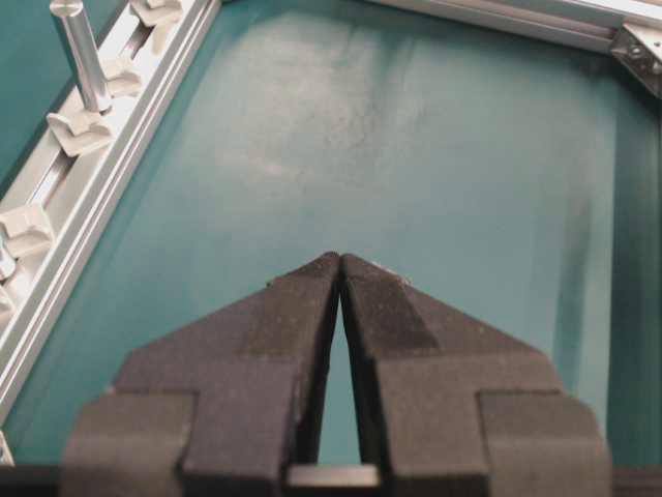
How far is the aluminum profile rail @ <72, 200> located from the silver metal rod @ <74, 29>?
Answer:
63 mm.
